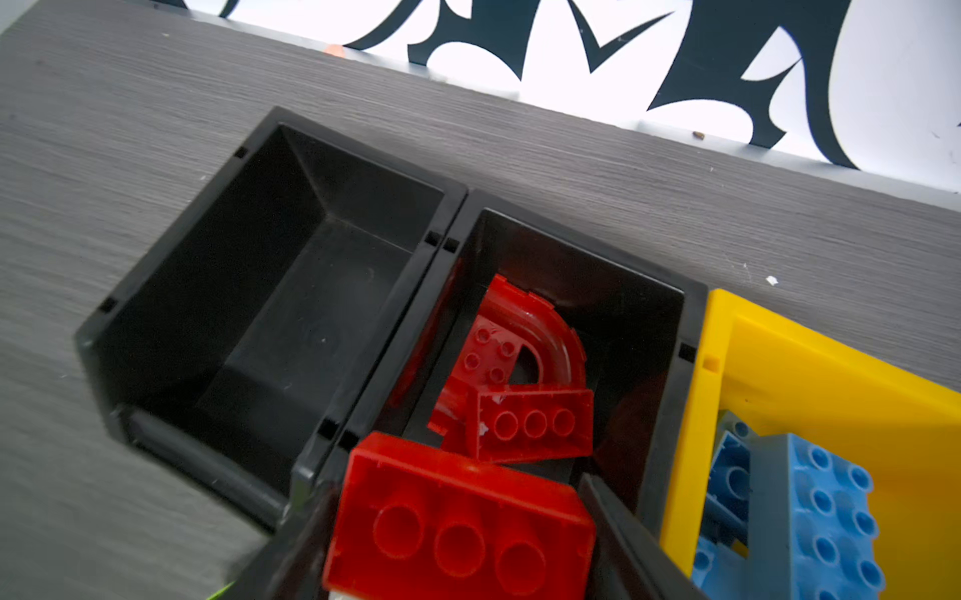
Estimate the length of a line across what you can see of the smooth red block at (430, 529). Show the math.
Actual size ≈ 6.3 cm
Opposite edges: (339, 508), (589, 566)
Size in pixels = √((589 − 339)² + (566 − 508)²) = 257 px
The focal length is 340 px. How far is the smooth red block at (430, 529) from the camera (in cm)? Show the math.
Distance from the camera = focal length × actual size ÷ size in pixels = 340 × 6.3 ÷ 257 = 8.3 cm
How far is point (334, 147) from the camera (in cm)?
18.3
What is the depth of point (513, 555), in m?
0.086
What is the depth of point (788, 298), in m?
0.243
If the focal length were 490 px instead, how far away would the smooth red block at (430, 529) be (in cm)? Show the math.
Distance from the camera = focal length × actual size ÷ size in pixels = 490 × 6.3 ÷ 257 = 12.0 cm
